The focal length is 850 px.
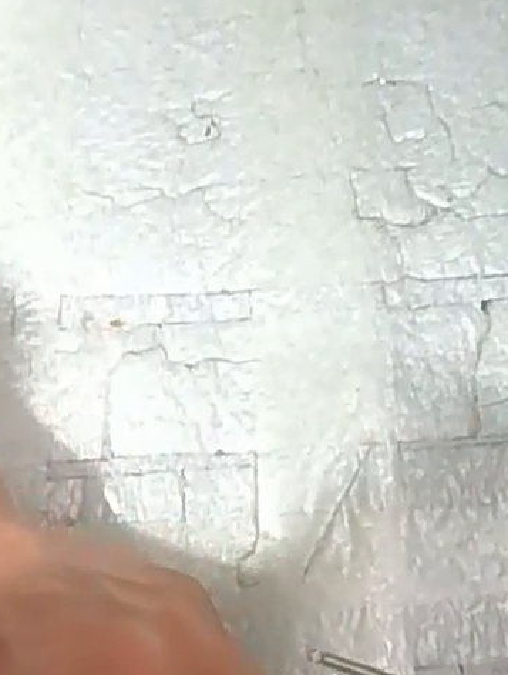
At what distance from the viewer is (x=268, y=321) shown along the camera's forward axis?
0.854 feet

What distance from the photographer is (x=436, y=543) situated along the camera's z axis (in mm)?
235

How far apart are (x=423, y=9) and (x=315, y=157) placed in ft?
0.240

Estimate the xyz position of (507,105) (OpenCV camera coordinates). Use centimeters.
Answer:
(8.5, -7.8, 28.2)

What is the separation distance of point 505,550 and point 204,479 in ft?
0.283

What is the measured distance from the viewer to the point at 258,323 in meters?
0.260

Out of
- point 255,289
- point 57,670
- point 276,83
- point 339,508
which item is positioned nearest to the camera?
point 57,670

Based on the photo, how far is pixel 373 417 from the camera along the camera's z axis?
247 millimetres

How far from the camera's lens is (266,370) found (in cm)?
25.5

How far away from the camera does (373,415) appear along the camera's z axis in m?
0.247

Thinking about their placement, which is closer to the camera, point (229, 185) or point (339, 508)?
point (339, 508)

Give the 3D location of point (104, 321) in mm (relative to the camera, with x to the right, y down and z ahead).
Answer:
(-47, -5, 264)

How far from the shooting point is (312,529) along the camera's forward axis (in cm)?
23.8

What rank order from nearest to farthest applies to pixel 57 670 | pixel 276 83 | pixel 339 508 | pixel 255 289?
pixel 57 670, pixel 339 508, pixel 255 289, pixel 276 83

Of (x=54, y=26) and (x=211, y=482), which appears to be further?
(x=54, y=26)

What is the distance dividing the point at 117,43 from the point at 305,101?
7.0 cm

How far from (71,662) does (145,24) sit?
0.730 feet

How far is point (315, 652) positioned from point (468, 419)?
0.258ft

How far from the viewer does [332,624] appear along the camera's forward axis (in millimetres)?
228

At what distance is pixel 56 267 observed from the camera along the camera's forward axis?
26.9cm

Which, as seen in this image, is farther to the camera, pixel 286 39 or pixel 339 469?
pixel 286 39

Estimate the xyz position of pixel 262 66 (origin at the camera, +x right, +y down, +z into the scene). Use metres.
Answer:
(0.003, -0.094, 0.293)

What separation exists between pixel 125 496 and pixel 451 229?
130 millimetres
